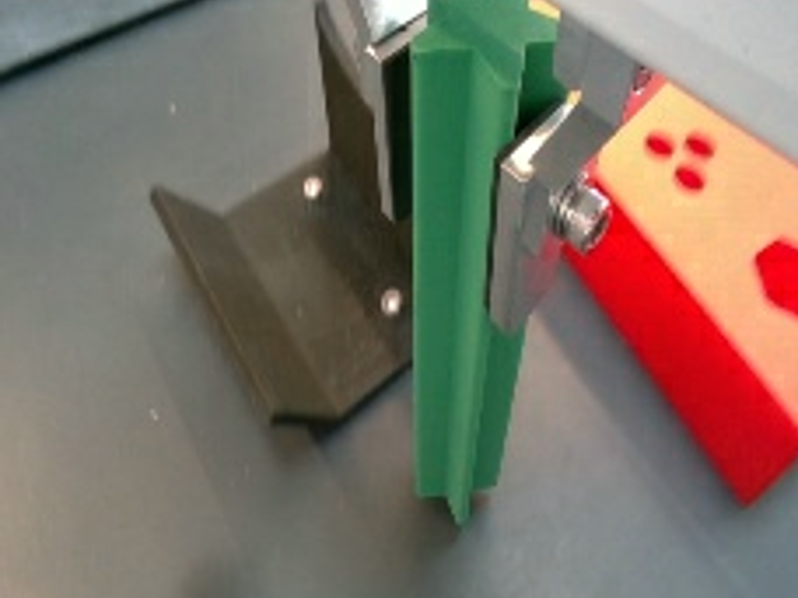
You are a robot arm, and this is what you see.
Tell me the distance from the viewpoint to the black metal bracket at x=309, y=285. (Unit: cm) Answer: 27.7 cm
